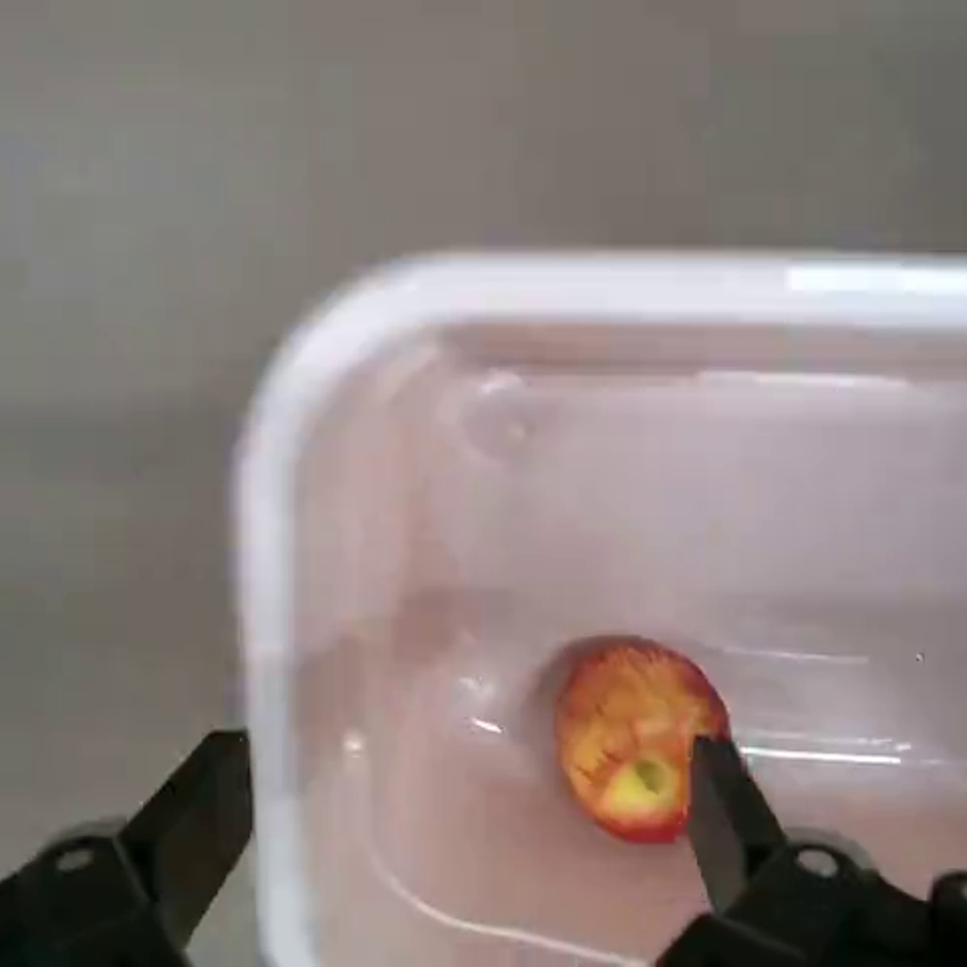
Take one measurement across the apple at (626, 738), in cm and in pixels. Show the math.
Actual size ≈ 7.1 cm
Endpoints: (590, 817), (668, 648)
Size in the image = √((668 - 590)² + (817 - 648)²) = 186 px
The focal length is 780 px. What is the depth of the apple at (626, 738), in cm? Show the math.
Distance from the camera = focal length · actual size / size in the image = 780 · 7.1 / 186 = 29.8 cm
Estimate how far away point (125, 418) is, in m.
0.335
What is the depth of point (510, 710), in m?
0.344
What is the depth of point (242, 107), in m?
0.304
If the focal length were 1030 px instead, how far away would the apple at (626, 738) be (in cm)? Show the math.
Distance from the camera = focal length · actual size / size in the image = 1030 · 7.1 / 186 = 39.3 cm
